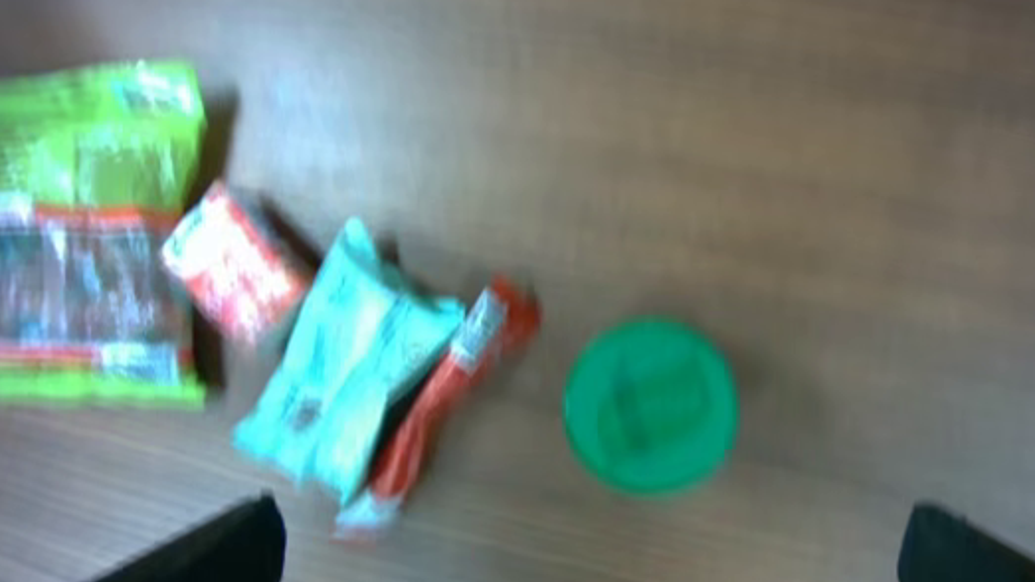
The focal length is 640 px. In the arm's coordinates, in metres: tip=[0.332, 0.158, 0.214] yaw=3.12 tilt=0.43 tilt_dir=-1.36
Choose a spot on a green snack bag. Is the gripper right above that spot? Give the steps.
Green snack bag: pixel (86, 137)
Spot straight below the gripper: (639, 361)
Error right in the picture ≈ -0.290 m
Error up in the picture ≈ 0.114 m
Picture right, in the arm's axes = (cos(yaw), sin(yaw)) = (cos(3.12), sin(3.12)) = (-1.000, 0.022)
Picture up, in the arm's axes = (-sin(yaw), cos(yaw)) = (-0.022, -1.000)
Move = error right × picture right + error up × picture up = -0.290 × (-1.000, 0.022) + 0.114 × (-0.022, -1.000) = (0.287, -0.120) m
Target = tip + move = (0.332, 0.158) + (0.287, -0.120) = (0.619, 0.038) m
Distance to move = √(0.287² + (-0.120)²) = 0.311 m
Lined up (within 0.02 m)? 0.311 ≥ 0.02, so no
